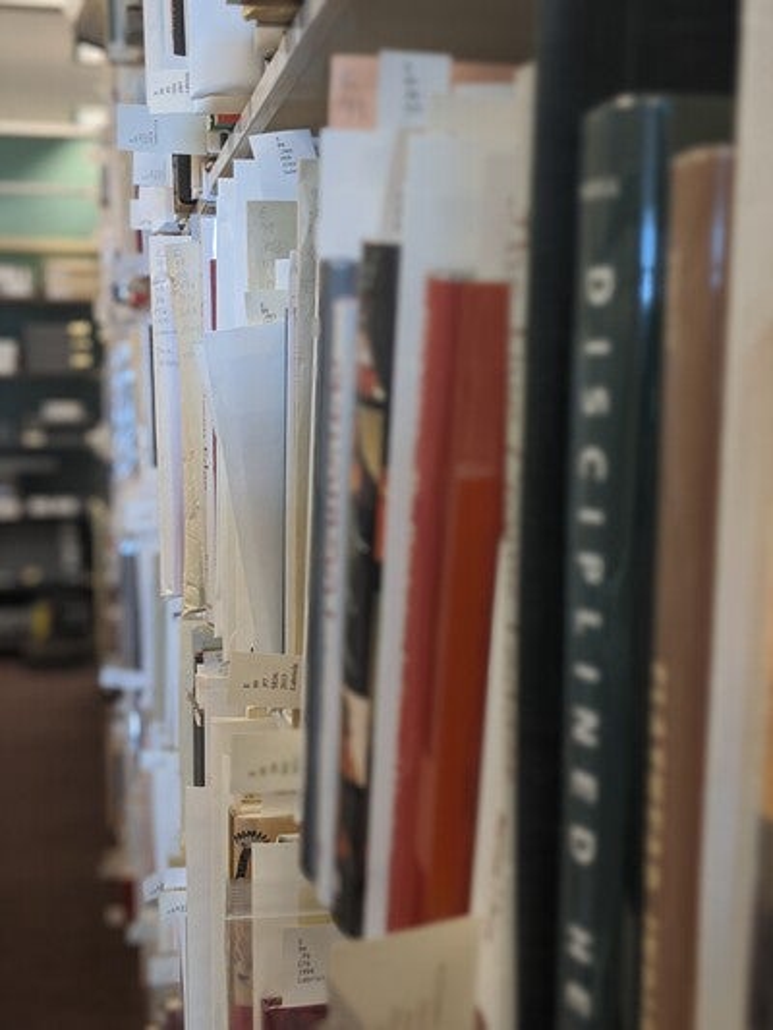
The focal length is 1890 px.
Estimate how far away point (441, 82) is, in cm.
58.9
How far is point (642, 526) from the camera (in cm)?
52.4
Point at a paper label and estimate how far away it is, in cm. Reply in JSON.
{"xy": [159, 132], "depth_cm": 113.9}
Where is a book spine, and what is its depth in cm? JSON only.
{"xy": [364, 569], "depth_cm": 58.8}
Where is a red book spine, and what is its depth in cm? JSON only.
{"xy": [424, 598], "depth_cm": 58.2}
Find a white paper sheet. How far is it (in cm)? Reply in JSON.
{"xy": [254, 457], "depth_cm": 86.9}
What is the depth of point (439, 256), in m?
0.564
